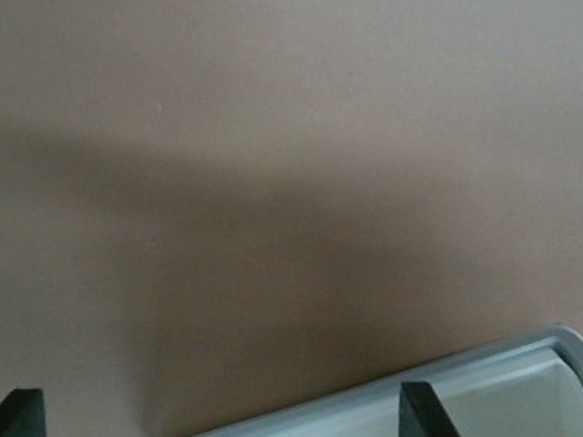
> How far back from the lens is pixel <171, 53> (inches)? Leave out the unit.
10.9
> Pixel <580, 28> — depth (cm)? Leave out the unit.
30.0
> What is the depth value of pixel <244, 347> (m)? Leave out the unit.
0.367
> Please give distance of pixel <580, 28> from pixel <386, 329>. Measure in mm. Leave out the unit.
199
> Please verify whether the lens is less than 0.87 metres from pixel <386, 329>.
yes
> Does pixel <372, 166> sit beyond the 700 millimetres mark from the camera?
no
